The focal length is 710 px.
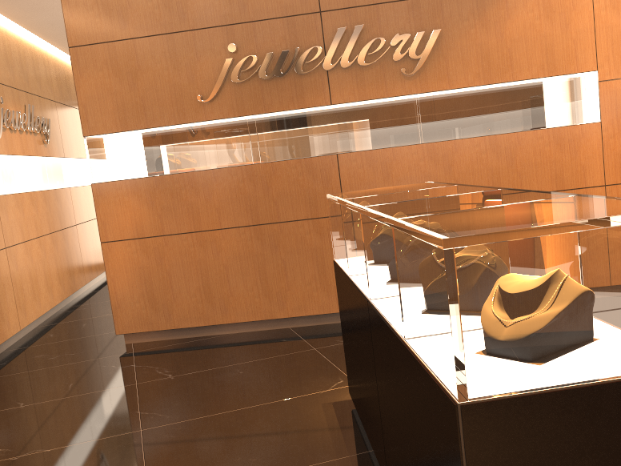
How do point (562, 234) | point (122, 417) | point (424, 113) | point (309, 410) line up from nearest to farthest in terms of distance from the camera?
point (562, 234) → point (309, 410) → point (122, 417) → point (424, 113)

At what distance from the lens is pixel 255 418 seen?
4.07 metres

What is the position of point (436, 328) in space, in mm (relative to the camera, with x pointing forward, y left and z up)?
(1698, -304, -231)

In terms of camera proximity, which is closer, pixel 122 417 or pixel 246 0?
pixel 122 417

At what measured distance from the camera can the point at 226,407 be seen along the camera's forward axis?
14.2 ft

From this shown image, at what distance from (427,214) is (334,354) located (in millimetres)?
3205

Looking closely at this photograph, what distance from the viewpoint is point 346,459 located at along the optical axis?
3.36 m

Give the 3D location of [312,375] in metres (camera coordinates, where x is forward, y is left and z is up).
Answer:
(4.75, -0.01, -0.96)

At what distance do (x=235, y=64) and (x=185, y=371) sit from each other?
2.54 metres

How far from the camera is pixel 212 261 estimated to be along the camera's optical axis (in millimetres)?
6156

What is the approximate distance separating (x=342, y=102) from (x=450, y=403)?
14.8ft

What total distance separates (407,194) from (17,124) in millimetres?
5920

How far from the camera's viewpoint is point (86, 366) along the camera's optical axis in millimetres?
5760

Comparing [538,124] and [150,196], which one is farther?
[150,196]

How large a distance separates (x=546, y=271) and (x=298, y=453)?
2.26 m

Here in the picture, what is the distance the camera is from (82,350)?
635 cm

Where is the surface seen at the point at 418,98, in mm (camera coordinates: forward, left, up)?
(5819, -881, 1102)

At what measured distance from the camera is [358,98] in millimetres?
5863

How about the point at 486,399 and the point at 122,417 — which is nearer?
the point at 486,399

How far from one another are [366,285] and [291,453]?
115 centimetres

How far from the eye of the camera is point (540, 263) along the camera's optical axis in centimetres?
156

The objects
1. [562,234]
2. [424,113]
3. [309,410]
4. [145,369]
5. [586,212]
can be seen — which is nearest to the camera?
[562,234]

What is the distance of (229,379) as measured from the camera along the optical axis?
4.88 m
